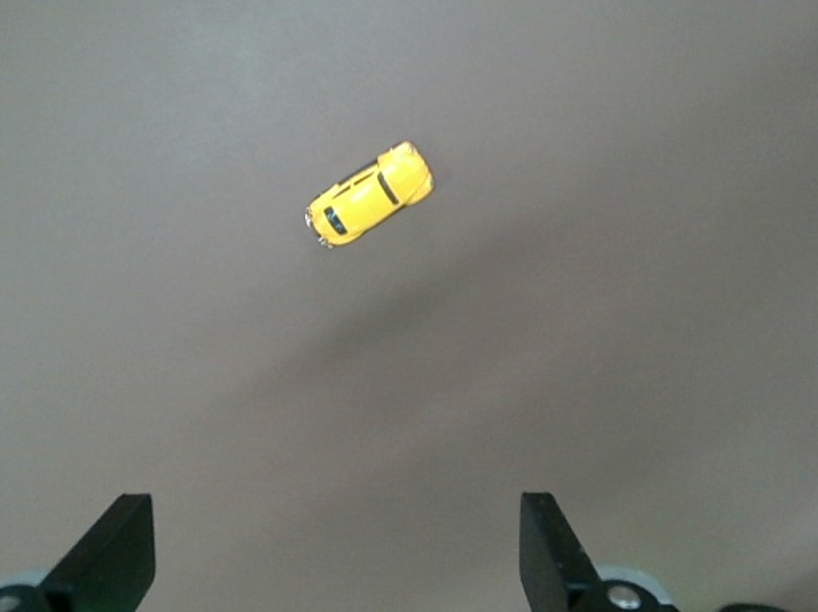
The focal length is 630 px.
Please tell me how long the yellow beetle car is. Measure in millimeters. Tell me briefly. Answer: About 106 mm.
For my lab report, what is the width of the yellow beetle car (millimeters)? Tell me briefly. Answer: About 45 mm, judging by the image.
